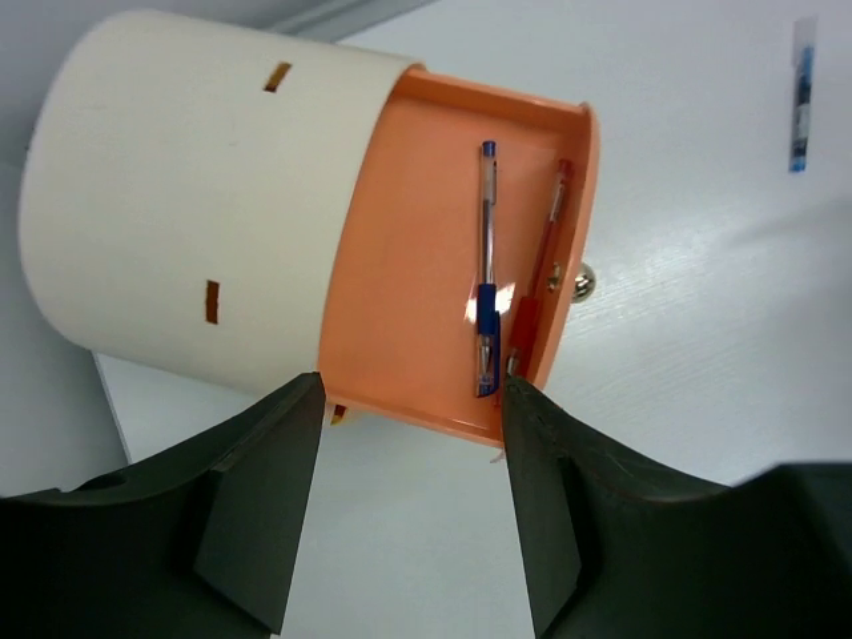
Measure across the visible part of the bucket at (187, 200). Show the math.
Physical size ≈ 27.1 cm
Opposite edges: (28, 151), (573, 293)
Apparent size = √((573 - 28)² + (293 - 151)²) = 563 px
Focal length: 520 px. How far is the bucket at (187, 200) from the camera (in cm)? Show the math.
Depth = focal length · physical size / apparent size = 520 · 27.1 / 563 = 25.0 cm
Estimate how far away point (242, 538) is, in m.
0.09
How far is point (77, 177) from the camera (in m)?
0.25
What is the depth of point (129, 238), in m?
0.25
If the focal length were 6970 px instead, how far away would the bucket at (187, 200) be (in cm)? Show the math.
Depth = focal length · physical size / apparent size = 6970 · 27.1 / 563 = 335.5 cm
